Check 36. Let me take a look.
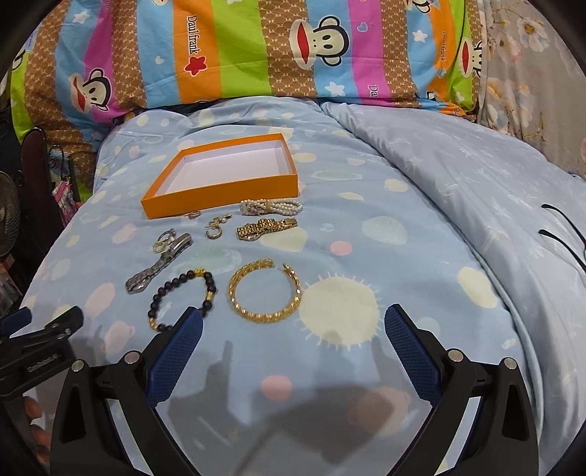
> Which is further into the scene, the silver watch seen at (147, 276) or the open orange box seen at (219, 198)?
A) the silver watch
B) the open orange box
B
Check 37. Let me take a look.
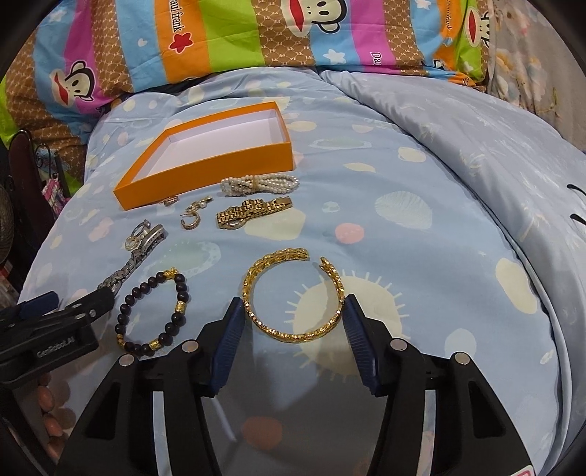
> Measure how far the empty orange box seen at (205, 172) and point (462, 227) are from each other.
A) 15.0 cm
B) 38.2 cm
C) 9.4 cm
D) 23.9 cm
D
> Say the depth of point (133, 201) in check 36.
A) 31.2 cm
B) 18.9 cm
A
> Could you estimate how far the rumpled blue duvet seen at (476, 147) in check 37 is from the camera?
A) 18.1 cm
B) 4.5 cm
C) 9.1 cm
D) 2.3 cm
A
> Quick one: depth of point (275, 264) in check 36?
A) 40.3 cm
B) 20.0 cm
B
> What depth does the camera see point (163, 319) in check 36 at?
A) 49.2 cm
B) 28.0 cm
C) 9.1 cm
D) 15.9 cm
D
